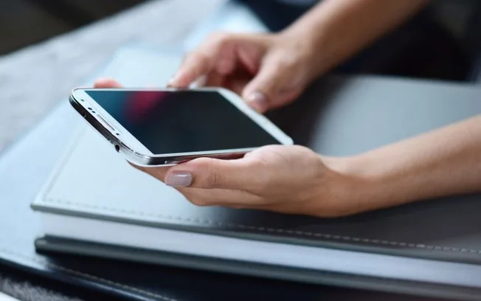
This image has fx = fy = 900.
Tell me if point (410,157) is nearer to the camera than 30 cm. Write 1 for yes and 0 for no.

0

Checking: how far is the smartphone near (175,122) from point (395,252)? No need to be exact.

approximately 16 cm

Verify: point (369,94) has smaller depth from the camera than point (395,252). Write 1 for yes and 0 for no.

0

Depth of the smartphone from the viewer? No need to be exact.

approximately 58 cm

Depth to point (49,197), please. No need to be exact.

approximately 57 cm

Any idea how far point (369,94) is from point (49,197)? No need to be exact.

approximately 27 cm

